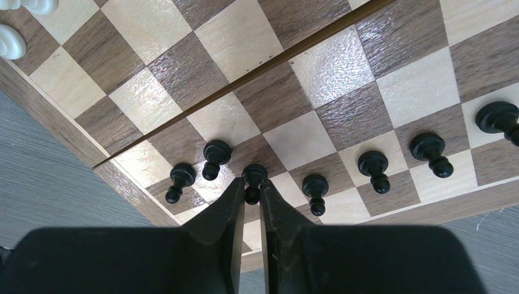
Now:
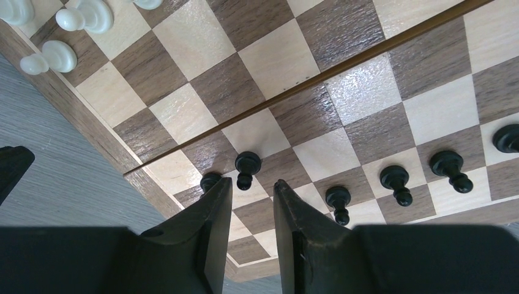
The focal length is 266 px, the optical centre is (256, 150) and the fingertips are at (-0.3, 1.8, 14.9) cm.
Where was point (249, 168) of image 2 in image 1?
[218, 157]
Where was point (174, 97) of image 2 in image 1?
[133, 83]
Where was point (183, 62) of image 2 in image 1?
[138, 44]
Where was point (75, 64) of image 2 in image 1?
[24, 50]
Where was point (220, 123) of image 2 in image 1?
[184, 110]
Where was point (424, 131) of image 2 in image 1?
[402, 112]
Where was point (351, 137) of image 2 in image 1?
[324, 121]
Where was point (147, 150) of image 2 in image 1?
[113, 142]
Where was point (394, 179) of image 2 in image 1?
[372, 165]
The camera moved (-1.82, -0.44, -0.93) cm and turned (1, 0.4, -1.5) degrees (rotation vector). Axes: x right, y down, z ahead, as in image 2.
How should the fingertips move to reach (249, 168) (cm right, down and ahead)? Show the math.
In image 1: (218, 157)
Lens distortion: small
Corrected for the turn = (218, 157) rotated by (-1, -0.4, 1.5) degrees = (216, 161)
Disparity in x = 216 − 249 = -33 px
Pixels from centre = 216 − 256 = -40 px
Depth = (focal length × move right − pixels from centre × move ahead) ÷ disparity = (266 × (-1.82) − (-40) × (-0.93)) ÷ (-33) = (-484.12 − 37.2) ÷ (-33) = -521.32 ÷ (-33) = 15.8 cm
Right of the camera = (x − centre x) × depth ÷ focal length = (249 − 256) × 15.8 ÷ 266 = -0.4 cm
Down from the camera = (y − centre y) × depth ÷ focal length = (168 − 150) × 15.8 ÷ 266 = 1.1 cm
From the fingertips = (right, down, depth) − fingertips = (-0.4, 1.1, 15.8) − (-0.3, 1.8, 14.9) = (-0.1, -0.7, 0.9) cm
Between the fingers? maybe
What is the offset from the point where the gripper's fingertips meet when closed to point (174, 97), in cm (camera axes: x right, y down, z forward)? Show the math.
In image 1: (133, 83)
Lens distortion: small
Corrected for the turn = (133, 83) rotated by (-1, -0.4, 1.5) degrees = (133, 84)
Disparity in x = 133 − 174 = -41 px
Pixels from centre = 133 − 256 = -123 px
Depth = (focal length × move right − pixels from centre × move ahead) ÷ disparity = (266 × (-1.82) − (-123) × (-0.93)) ÷ (-41) = (-484.12 − 114.39) ÷ (-41) = -598.51 ÷ (-41) = 14.6 cm
Right of the camera = (x − centre x) × depth ÷ focal length = (174 − 256) × 14.6 ÷ 266 = -4.5 cm
Down from the camera = (y − centre y) × depth ÷ focal length = (97 − 150) × 14.6 ÷ 266 = -2.9 cm
From the fingertips = (right, down, depth) − fingertips = (-4.5, -2.9, 14.6) − (-0.3, 1.8, 14.9) = (-4.2, -4.7, -0.3) cm
Between the fingers? no
